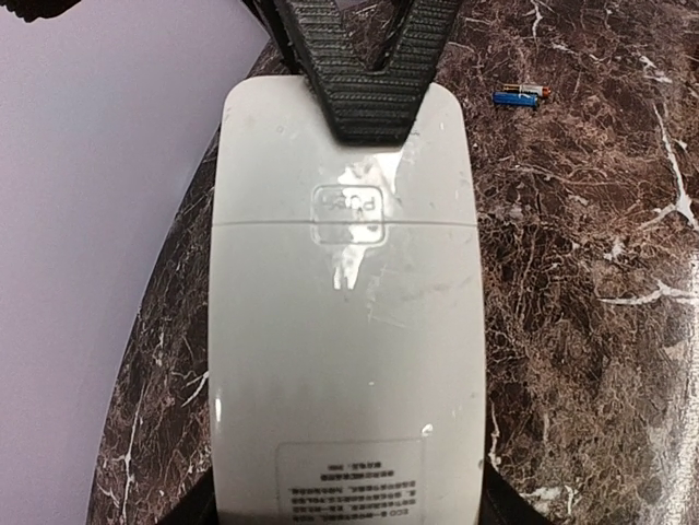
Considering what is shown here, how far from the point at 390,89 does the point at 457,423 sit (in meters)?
0.068

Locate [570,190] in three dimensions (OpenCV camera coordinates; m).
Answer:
(0.170, -0.054, 0.237)

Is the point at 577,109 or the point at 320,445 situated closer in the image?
the point at 320,445

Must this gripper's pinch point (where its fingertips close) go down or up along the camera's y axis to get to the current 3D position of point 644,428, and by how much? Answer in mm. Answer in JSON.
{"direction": "down", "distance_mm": 42}

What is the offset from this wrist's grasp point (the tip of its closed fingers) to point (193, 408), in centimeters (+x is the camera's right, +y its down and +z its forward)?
(-15.1, 9.3, 24.9)

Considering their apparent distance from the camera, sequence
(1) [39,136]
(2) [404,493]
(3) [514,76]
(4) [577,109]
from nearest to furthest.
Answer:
(2) [404,493]
(4) [577,109]
(3) [514,76]
(1) [39,136]

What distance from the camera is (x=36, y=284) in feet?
1.232

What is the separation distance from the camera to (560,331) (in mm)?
207

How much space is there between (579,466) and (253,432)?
207 millimetres

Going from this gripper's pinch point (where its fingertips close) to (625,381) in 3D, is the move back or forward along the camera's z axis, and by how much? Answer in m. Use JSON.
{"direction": "forward", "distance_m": 0.080}

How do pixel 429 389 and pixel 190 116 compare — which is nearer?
pixel 429 389

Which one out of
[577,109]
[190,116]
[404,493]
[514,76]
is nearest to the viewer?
[404,493]

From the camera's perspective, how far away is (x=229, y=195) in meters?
0.071

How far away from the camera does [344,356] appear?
67 mm

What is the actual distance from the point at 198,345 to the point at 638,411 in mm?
392

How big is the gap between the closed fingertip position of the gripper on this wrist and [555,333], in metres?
0.178

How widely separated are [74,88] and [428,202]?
0.554 m

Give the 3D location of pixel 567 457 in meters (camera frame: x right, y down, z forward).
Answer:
(0.134, 0.114, 0.173)

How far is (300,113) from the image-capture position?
0.076 meters

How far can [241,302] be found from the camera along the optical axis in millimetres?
68

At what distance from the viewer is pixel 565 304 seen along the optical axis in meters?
0.212

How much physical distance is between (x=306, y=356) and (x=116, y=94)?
1.859ft

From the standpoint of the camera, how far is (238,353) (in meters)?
0.066

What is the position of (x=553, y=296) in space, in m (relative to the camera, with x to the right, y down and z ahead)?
(0.139, 0.022, 0.218)

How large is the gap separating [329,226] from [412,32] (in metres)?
0.046

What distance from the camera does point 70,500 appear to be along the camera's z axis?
0.380 metres
